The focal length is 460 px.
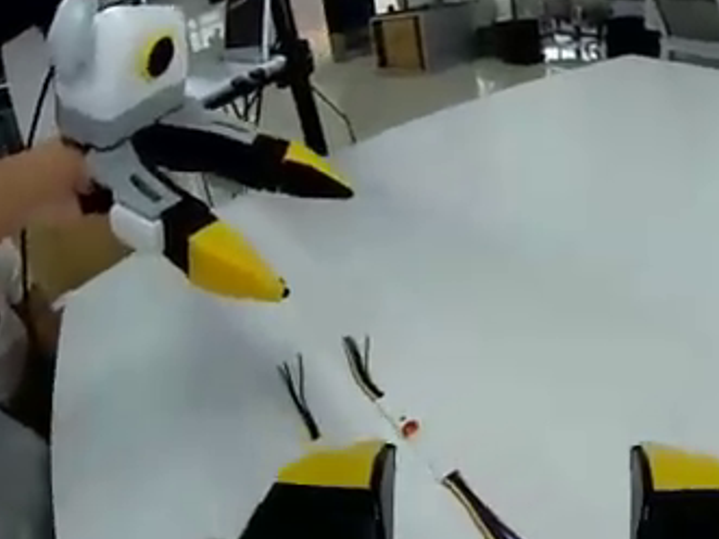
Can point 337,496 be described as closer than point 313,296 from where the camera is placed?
Yes

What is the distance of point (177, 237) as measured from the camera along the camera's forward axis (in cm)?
20.8

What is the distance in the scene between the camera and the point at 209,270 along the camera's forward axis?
0.205m

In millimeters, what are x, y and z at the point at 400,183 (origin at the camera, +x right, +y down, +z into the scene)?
(45, -96, 511)

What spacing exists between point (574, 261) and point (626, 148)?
9.47 inches

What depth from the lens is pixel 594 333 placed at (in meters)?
0.251

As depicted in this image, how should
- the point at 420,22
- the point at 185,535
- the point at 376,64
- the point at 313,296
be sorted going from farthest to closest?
1. the point at 376,64
2. the point at 420,22
3. the point at 313,296
4. the point at 185,535

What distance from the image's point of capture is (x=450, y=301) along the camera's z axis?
319 mm

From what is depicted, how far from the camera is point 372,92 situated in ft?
14.480

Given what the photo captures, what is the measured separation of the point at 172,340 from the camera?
0.376 metres

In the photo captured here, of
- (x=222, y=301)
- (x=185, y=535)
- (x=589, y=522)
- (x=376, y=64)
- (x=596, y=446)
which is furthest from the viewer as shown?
(x=376, y=64)

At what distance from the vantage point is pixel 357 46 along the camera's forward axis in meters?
5.482

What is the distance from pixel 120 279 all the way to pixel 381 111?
3435 mm

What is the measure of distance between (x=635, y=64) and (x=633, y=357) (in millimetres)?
871

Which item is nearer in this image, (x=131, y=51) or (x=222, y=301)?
(x=131, y=51)

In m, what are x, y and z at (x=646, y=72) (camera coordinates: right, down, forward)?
(0.546, -0.400, 0.719)

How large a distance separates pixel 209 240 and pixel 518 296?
0.205 m

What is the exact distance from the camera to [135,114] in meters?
0.226

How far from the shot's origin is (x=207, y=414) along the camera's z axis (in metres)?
0.293

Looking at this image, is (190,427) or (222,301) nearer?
(190,427)

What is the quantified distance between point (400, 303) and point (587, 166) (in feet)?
0.886

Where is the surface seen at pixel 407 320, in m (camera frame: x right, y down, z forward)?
(0.032, 0.035, 0.314)

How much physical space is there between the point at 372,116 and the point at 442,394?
361.0 centimetres
